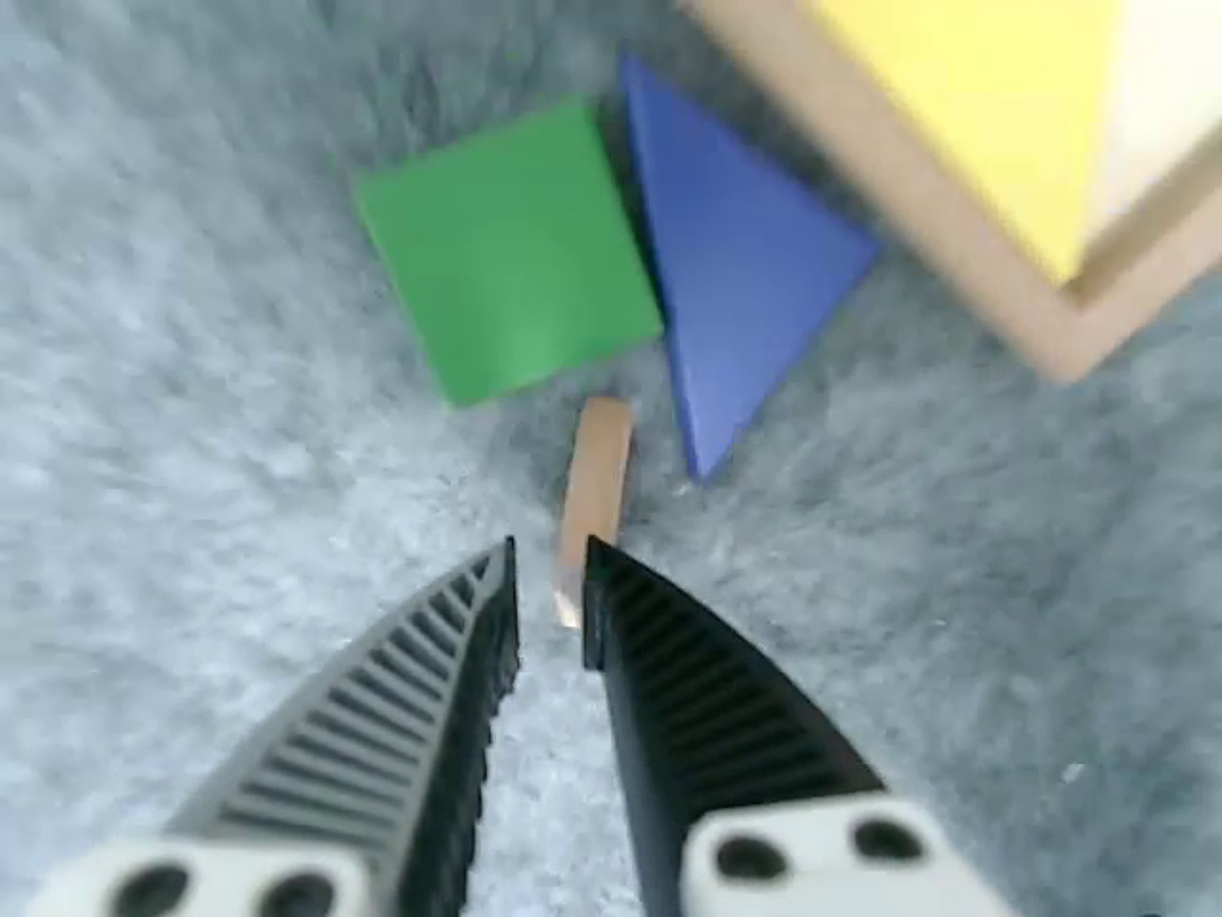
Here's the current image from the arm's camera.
Operator: Suppose the camera were aimed squarely at the dark blue triangle located at column 757, row 262. Which way, right or left, should it pan to center the yellow triangle located at column 1003, row 81?
Robot: right
Operator: Counting the green square and the yellow triangle located at column 1003, row 81, how many lie further left in the image than the yellow triangle located at column 1003, row 81: one or none?
Robot: one
Operator: If the green square tows the dark blue triangle located at column 757, row 262 behind it, which way is the pair heading in the image, right or left?
Robot: left
